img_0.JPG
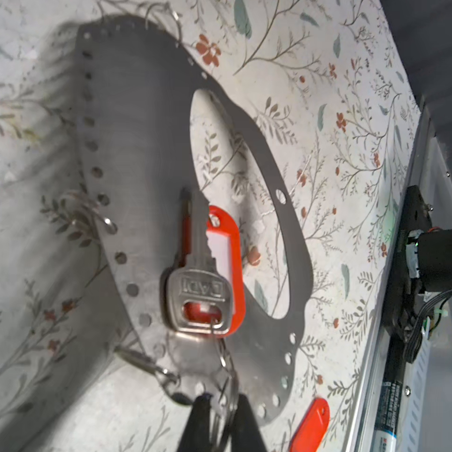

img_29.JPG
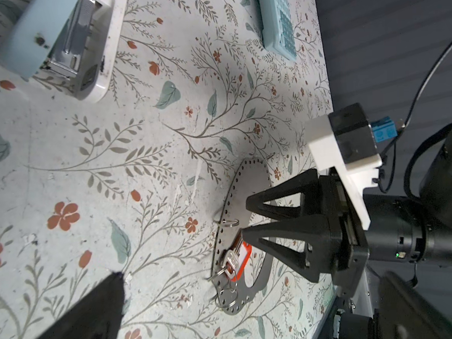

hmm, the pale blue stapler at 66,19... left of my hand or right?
Left.
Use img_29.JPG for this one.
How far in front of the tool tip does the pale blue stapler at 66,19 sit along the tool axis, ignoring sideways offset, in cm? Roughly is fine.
10 cm.
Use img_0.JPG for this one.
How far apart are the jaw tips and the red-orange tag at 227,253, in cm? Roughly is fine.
5 cm.
